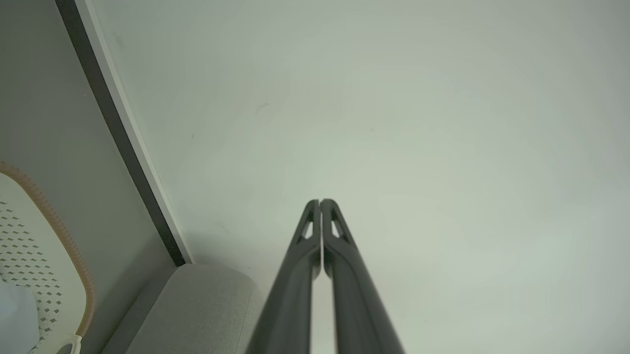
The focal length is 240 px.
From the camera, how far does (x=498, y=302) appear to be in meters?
0.901

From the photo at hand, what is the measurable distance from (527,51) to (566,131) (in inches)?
8.86

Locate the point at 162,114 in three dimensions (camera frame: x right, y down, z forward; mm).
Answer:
(-344, -166, 535)

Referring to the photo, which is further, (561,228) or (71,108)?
(561,228)

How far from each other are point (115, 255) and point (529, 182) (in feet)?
3.488

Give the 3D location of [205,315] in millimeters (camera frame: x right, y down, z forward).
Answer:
(-254, 298, 550)

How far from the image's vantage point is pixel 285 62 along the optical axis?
471mm

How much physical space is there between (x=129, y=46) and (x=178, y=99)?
12.7cm

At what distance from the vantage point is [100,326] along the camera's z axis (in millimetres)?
531

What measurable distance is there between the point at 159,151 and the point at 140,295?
377 mm

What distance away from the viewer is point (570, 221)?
66.3 cm

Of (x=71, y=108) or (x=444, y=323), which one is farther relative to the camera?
(x=444, y=323)

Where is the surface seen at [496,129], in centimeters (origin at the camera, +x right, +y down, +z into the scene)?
(41.0, -13.3, 52.8)

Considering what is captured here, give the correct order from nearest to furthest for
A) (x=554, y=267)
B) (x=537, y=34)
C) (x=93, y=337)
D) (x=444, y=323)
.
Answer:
(x=537, y=34) < (x=93, y=337) < (x=554, y=267) < (x=444, y=323)

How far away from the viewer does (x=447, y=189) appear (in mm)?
624

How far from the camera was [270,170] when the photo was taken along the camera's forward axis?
23.94 inches

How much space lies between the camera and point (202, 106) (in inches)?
20.56

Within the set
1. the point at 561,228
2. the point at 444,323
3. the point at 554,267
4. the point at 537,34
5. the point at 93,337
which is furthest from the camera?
the point at 444,323

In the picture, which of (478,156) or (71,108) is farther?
(478,156)

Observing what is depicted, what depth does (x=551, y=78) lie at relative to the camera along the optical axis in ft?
1.521

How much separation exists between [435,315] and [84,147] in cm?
125.7

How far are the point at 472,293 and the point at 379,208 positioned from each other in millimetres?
569

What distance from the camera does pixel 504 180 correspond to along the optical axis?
599mm
